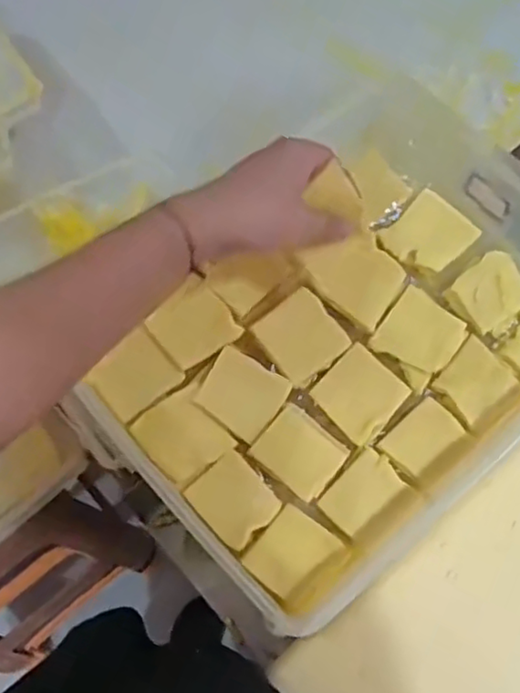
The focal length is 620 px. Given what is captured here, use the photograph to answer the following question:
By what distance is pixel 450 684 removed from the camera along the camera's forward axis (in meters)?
0.512

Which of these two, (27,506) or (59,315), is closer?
(59,315)

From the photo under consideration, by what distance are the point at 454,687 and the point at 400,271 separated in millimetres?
366

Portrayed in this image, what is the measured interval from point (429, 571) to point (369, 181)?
0.357 metres

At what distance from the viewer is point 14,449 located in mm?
704

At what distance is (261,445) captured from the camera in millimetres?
471

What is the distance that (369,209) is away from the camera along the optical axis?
545 millimetres

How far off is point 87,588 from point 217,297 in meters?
0.856

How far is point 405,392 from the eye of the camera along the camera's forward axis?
0.488 metres

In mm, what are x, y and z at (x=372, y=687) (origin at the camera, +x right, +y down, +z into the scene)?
(98, 299, 510)

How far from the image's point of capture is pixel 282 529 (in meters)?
0.445

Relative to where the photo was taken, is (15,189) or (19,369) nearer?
(19,369)

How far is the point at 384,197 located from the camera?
21.39 inches

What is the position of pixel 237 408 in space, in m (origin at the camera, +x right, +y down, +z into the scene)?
(-0.016, 0.048, 0.475)

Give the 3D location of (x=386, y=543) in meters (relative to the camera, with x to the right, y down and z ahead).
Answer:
(0.094, 0.147, 0.443)

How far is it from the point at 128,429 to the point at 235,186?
19.4cm

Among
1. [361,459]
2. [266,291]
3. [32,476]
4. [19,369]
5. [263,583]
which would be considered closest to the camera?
[19,369]

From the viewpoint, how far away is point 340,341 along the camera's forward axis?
496 mm

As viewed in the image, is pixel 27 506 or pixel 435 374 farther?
pixel 27 506

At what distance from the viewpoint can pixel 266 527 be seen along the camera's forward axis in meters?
0.445

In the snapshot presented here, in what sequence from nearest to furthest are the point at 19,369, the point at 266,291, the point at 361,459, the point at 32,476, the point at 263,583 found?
the point at 19,369 < the point at 263,583 < the point at 361,459 < the point at 266,291 < the point at 32,476

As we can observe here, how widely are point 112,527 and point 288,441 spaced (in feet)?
2.604

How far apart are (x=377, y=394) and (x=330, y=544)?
124mm
